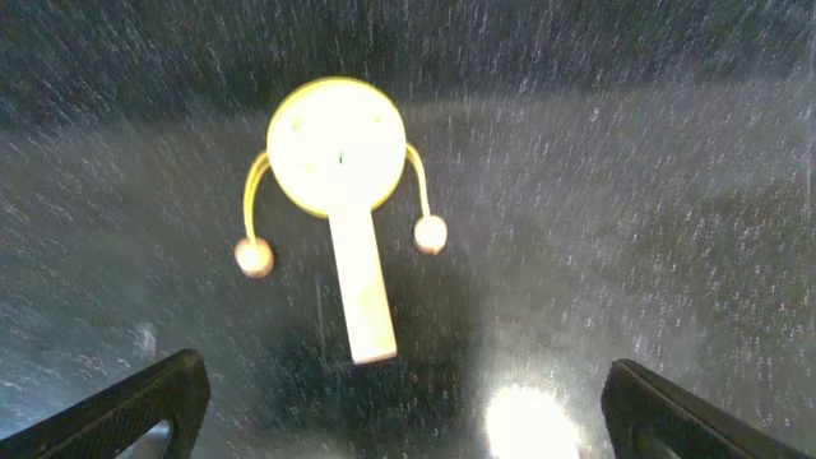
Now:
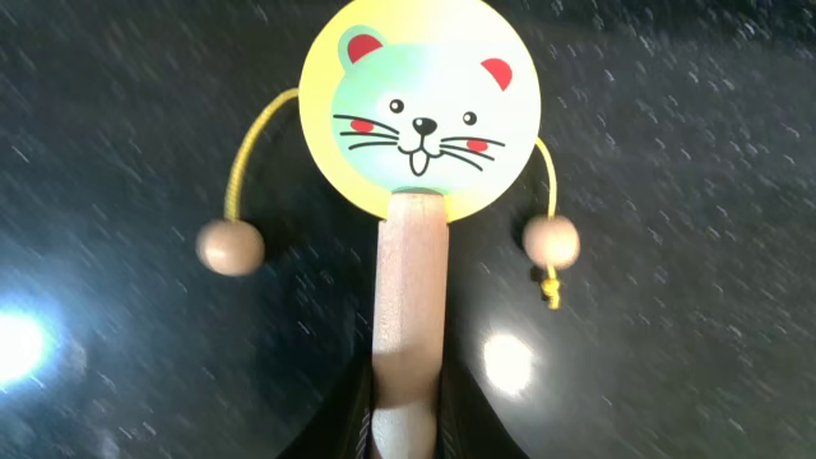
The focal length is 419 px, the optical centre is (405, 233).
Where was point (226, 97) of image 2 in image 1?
[227, 164]
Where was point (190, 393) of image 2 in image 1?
[221, 355]
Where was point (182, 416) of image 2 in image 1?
[217, 372]
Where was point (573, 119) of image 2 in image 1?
[439, 140]
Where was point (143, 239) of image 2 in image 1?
[183, 256]
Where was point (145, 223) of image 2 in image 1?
[184, 247]
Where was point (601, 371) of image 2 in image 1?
[500, 298]
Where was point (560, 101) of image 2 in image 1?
[429, 131]
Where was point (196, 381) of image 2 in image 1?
[224, 347]
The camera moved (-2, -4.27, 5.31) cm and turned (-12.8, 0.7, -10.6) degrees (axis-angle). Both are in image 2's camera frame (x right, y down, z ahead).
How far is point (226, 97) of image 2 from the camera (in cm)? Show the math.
In image 1: (227, 164)
Lens distortion: small
Without the rotation = (227, 164) rotated by (12.8, -0.7, 10.6) degrees = (233, 26)
Disparity in y = 26 - 97 = -71 px
Pixels from centre = 26 - 233 = -207 px
Depth = (focal length * move down - pixels from centre * move ahead) / disparity = (419 * (-4.27) - (-207) * 5.31) / (-71) = (-1789.13 - (-1099.17)) / (-71) = -689.96 / (-71) = 9.7 cm
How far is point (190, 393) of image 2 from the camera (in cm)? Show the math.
In image 1: (221, 355)
Lens distortion: small
Without the rotation = (221, 355) rotated by (12.8, -0.7, 10.6) degrees = (210, 224)
Disparity in y = 224 - 393 = -169 px
Pixels from centre = 224 - 233 = -9 px
Depth = (focal length * move down - pixels from centre * move ahead) / disparity = (419 * (-4.27) - (-9) * 5.31) / (-169) = (-1789.13 - (-47.79)) / (-169) = -1741.34 / (-169) = 10.3 cm
